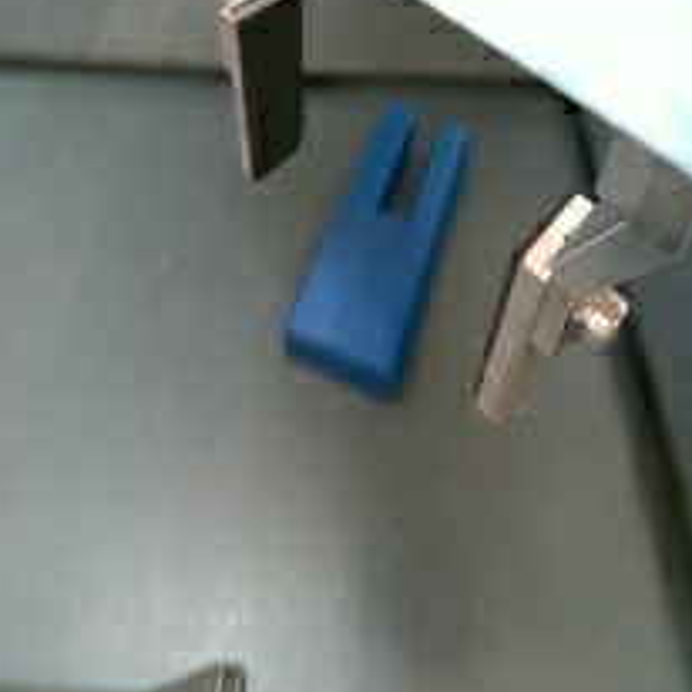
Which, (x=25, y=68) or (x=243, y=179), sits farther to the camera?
(x=25, y=68)

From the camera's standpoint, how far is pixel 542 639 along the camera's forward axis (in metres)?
0.14

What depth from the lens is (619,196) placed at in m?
0.10

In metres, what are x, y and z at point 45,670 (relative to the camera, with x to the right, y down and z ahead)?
(-0.081, 0.065, 0.138)

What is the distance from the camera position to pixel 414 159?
23.3cm

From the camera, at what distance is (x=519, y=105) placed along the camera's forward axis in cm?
25.1

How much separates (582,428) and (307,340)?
0.09m

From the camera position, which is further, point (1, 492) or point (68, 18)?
point (68, 18)

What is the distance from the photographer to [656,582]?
15.0cm

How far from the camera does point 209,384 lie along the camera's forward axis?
0.18 meters

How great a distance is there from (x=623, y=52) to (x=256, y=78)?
11.0cm

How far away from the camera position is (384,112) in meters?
0.23

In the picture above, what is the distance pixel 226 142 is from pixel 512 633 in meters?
0.19

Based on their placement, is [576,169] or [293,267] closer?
[293,267]

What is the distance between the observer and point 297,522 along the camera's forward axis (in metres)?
0.16

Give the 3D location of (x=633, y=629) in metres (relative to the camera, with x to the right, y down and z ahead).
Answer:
(0.079, 0.059, 0.144)

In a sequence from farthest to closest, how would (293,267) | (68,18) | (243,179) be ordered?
(68,18) > (243,179) > (293,267)

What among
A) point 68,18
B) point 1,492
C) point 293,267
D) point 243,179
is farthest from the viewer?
point 68,18

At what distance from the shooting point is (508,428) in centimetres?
17.3

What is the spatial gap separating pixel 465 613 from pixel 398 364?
0.06 m

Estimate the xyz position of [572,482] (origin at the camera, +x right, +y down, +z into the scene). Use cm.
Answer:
(7.1, 3.2, 16.4)

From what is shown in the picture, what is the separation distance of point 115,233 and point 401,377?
12.4cm

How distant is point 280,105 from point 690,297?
0.14 metres
